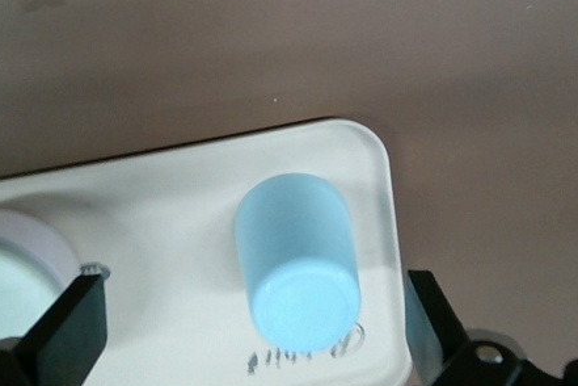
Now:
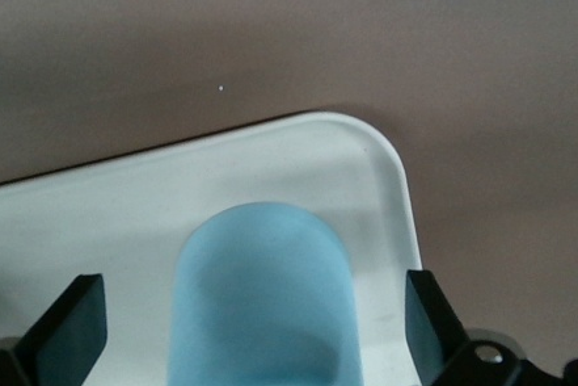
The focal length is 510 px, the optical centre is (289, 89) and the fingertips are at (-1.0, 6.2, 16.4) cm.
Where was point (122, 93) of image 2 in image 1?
[211, 100]
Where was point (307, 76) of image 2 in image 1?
[331, 92]
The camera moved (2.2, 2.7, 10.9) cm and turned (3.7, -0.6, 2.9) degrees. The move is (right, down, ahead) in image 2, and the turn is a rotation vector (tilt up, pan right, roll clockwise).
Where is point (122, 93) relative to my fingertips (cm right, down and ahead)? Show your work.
In image 1: (211, 100)
Lens distortion: small
Corrected for the turn = (211, 100) rotated by (-3.7, 0.6, -2.9) degrees = (218, 137)
Disparity in x = 218 - 122 = 96 px
Pixels from centre = 218 - 289 = -71 px
Depth = (focal length × move right - pixels from centre × move ahead) / disparity = (510 × 2.2 - (-71) × 10.9) / 96 = (1122 - (-773.9)) / 96 = 1895.9 / 96 = 19.7 cm
Right of the camera = (x - centre x) × depth / focal length = (122 - 289) × 19.7 / 510 = -6.5 cm
Down from the camera = (y - centre y) × depth / focal length = (93 - 89) × 19.7 / 510 = 0.2 cm
Offset = (right, down, depth) - fingertips = (-6.5, 0.2, 19.7) - (-1.0, 6.2, 16.4) = (-5.5, -6.0, 3.3) cm
Between the fingers? no
